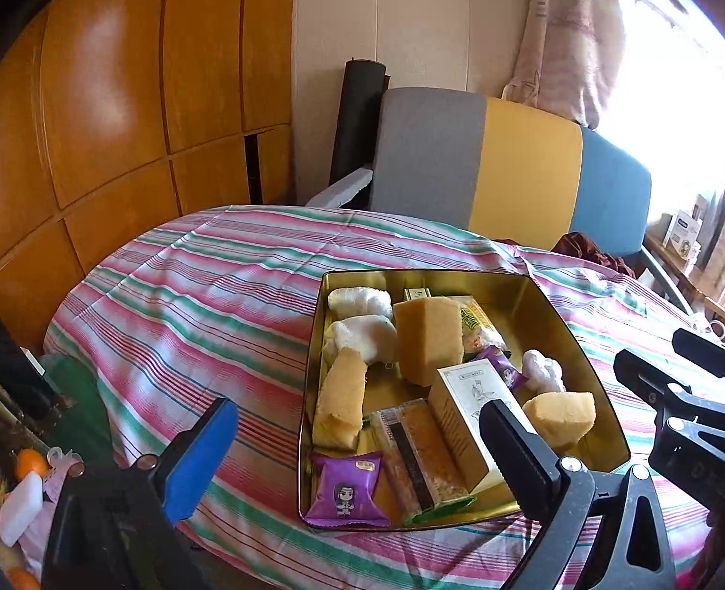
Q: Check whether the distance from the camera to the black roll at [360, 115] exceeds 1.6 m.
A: no
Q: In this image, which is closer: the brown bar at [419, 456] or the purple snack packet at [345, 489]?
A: purple snack packet
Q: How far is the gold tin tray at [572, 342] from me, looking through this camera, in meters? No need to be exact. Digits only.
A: 0.25
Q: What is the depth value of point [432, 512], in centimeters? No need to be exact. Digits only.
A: 15
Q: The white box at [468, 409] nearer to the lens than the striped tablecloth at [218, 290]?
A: yes
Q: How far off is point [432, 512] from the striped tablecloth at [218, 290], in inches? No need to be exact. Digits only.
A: 15
